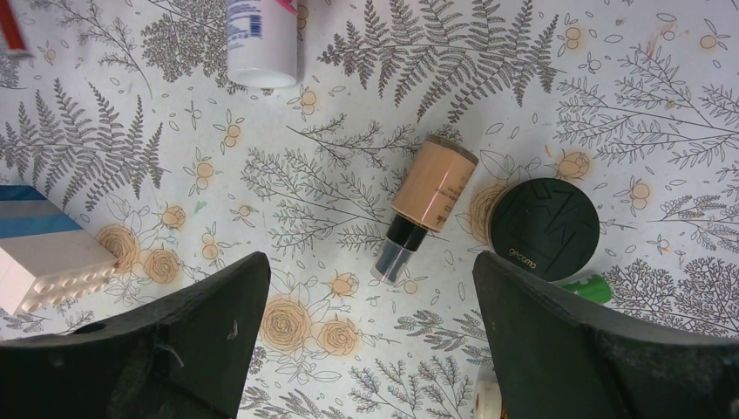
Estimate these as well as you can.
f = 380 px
The white tube located at (260, 21) sits on which side of the fingers, left or right?
The white tube located at (260, 21)? left.
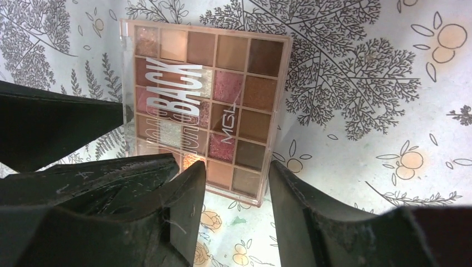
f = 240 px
The brown square palette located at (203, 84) sits on which side of the fingers, left or right?
The brown square palette? left.
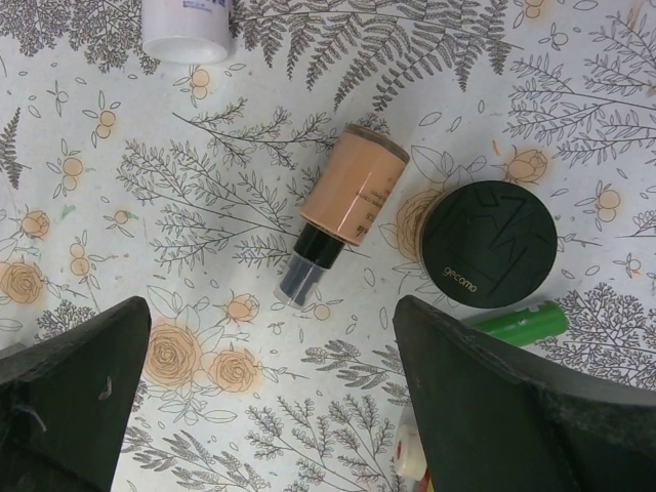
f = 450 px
The round black compact sits on which side of the fingers, left or right?
The round black compact? right.
